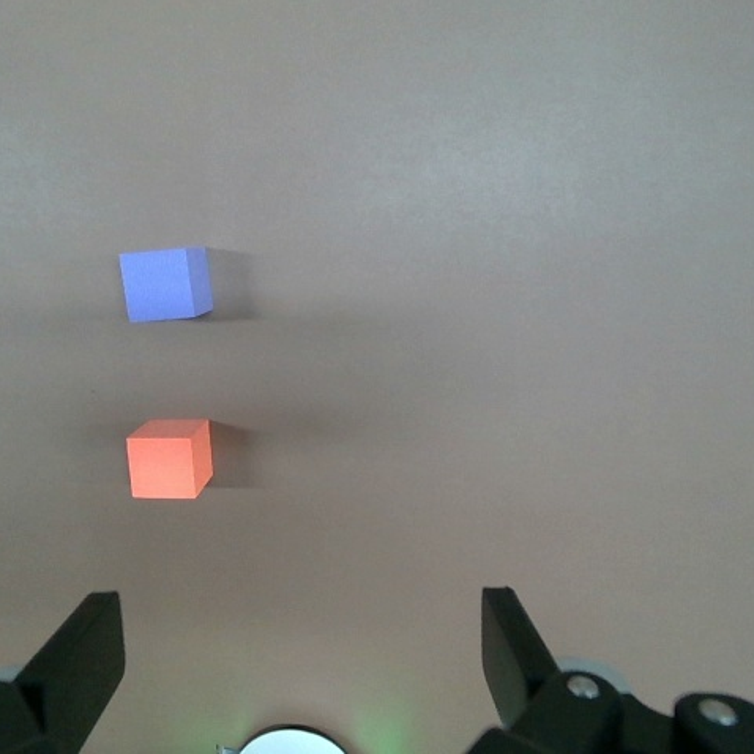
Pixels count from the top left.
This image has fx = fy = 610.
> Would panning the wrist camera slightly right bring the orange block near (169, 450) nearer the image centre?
No.
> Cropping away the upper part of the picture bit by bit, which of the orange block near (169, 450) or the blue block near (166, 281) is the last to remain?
The orange block.
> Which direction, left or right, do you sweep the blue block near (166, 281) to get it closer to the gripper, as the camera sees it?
Right.
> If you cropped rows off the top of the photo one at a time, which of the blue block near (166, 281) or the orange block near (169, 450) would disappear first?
The blue block.
